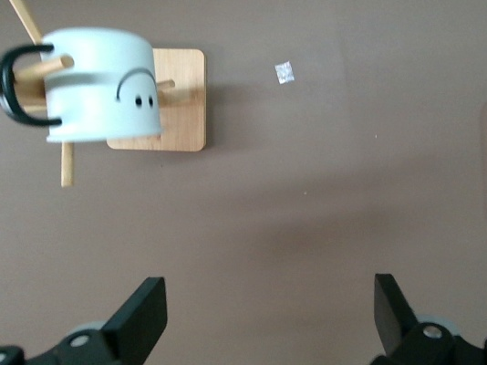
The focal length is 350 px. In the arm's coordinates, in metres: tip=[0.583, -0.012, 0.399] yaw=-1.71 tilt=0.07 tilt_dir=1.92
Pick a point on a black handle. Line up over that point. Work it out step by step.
Black handle: at (9, 102)
Spot straight below the gripper: (303, 158)
Offset right in the picture ~ -0.197 m
Offset up in the picture ~ 0.089 m
Picture right, in the arm's axes = (cos(yaw), sin(yaw)) = (cos(-1.71), sin(-1.71)) = (-0.139, -0.990)
Picture up, in the arm's axes = (-sin(yaw), cos(yaw)) = (0.990, -0.139)
Move = offset right * picture right + offset up * picture up = -0.197 * (-0.139, -0.990) + 0.089 * (0.990, -0.139) = (0.115, 0.183) m
New position = tip + move = (0.583, -0.012) + (0.115, 0.183) = (0.698, 0.171) m
Length of the move = sqrt(0.115**2 + 0.183**2) = 0.216 m
Lined up to begin with (within 0.02 m)? 0.216 >= 0.02, so no
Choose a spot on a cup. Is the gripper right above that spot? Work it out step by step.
Cup: at (102, 98)
Spot straight below the gripper: (303, 158)
Offset right in the picture ~ -0.147 m
Offset up in the picture ~ 0.092 m
Picture right, in the arm's axes = (cos(yaw), sin(yaw)) = (cos(-1.71), sin(-1.71)) = (-0.139, -0.990)
Picture up, in the arm's axes = (-sin(yaw), cos(yaw)) = (0.990, -0.139)
Move = offset right * picture right + offset up * picture up = -0.147 * (-0.139, -0.990) + 0.092 * (0.990, -0.139) = (0.112, 0.133) m
New position = tip + move = (0.583, -0.012) + (0.112, 0.133) = (0.695, 0.121) m
Length of the move = sqrt(0.112**2 + 0.133**2) = 0.174 m
Lined up (within 0.02 m)? 0.174 >= 0.02, so no
